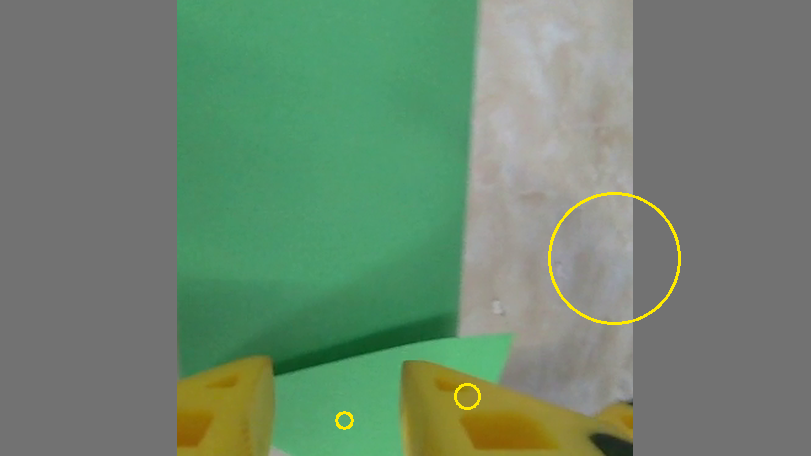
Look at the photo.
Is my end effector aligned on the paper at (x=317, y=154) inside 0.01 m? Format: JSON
{"result": false}
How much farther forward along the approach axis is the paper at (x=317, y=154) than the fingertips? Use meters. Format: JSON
{"result_m": 0.046}
